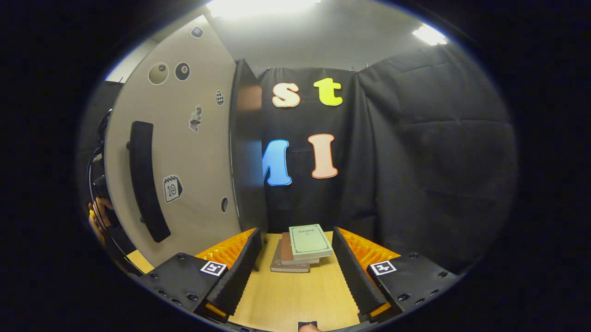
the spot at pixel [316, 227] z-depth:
68.1cm
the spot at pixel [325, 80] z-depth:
87.3cm
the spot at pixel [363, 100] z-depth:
82.9cm
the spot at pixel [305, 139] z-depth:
87.3cm
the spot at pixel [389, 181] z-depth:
69.9cm
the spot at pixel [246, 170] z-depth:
47.1cm
